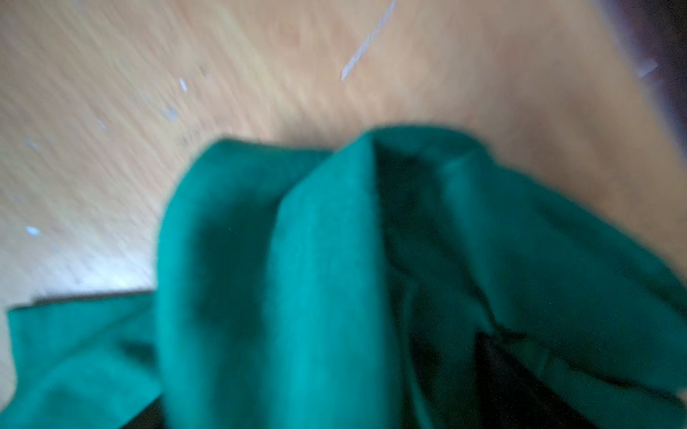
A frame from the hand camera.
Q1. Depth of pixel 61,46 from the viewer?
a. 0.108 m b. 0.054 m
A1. a

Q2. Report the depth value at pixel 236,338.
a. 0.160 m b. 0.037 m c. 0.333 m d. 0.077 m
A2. d

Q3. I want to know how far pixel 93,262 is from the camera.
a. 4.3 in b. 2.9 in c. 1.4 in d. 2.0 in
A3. a

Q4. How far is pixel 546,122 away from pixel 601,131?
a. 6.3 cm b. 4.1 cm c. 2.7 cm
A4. b

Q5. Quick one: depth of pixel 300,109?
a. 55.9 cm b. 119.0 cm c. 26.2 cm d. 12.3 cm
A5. d

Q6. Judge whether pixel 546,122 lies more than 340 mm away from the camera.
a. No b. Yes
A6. a

